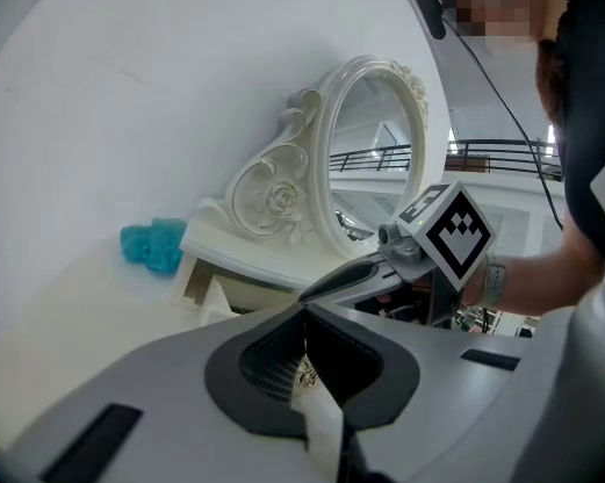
the point at (221,170) range from camera: 277 mm
distance camera to the point at (172,173): 234 mm
the point at (188,298) compared to the point at (324,119), nearer: the point at (188,298)
